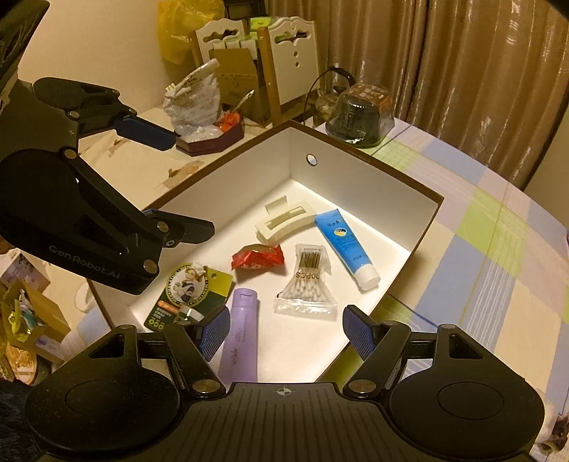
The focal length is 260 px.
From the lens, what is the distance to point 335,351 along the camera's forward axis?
0.28 meters

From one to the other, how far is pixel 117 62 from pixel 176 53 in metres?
0.33

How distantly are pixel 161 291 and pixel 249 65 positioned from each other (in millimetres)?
977

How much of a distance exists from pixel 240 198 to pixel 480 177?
1.684ft

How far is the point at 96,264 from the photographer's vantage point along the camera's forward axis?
0.278 ft

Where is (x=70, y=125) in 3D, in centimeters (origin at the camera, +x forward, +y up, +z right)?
(9.8, 6.5, -11.4)

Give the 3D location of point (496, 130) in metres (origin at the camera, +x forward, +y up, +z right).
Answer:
(0.956, 0.605, 1.124)

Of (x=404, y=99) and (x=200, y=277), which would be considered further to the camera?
(x=404, y=99)

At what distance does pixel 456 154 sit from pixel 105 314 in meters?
0.70

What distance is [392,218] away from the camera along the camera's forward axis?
0.34 metres

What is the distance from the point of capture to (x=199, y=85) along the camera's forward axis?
0.90 meters

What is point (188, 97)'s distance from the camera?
91.8 centimetres

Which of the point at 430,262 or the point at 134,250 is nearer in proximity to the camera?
the point at 134,250

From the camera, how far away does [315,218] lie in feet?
1.28

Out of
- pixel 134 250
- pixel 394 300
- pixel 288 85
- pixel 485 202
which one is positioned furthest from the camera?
pixel 288 85

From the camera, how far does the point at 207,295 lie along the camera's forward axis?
321mm

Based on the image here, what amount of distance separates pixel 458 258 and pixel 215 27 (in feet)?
4.70

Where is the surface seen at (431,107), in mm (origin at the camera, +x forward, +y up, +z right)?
(1170, 774, 831)

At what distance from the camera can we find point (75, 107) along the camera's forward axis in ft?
0.35

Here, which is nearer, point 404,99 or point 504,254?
point 504,254

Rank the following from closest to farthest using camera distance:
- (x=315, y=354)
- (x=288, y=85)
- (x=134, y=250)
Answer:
(x=134, y=250) < (x=315, y=354) < (x=288, y=85)

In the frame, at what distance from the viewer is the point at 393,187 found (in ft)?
1.01

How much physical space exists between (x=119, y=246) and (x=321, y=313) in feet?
0.83
